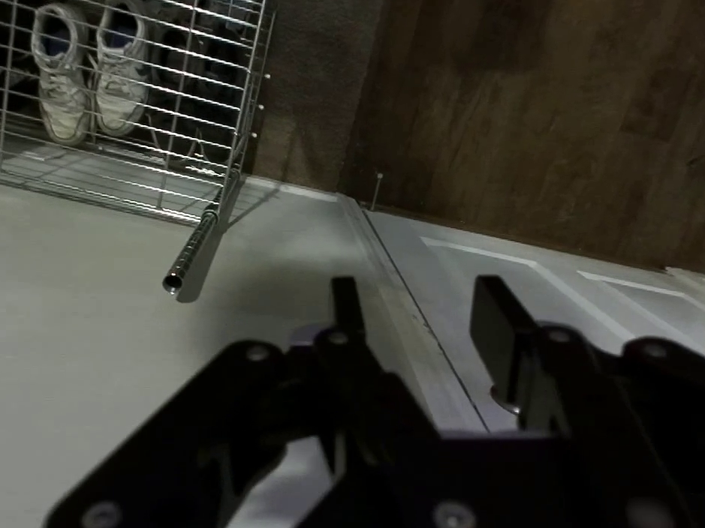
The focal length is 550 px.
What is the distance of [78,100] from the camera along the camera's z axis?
1.15m

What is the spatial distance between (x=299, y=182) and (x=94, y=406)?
114.4cm

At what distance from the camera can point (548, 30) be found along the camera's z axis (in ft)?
4.85

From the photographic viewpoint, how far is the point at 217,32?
118.0 centimetres

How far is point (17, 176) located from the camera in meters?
0.98

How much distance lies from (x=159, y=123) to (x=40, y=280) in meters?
0.71

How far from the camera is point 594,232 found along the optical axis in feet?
5.60

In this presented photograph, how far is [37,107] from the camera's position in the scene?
119.9 cm

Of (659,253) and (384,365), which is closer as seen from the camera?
(384,365)

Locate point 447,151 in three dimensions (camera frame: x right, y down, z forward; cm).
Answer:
(26.2, -31.6, 155.7)

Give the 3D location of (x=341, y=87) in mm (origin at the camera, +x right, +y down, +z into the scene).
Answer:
(-32, -469, 1461)

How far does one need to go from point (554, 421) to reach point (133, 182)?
1.15 m

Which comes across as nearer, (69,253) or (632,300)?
(69,253)

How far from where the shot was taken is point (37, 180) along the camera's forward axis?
3.226 feet

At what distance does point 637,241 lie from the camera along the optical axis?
1.74 m

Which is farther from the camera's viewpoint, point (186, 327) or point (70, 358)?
point (186, 327)

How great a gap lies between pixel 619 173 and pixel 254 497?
156.8 centimetres

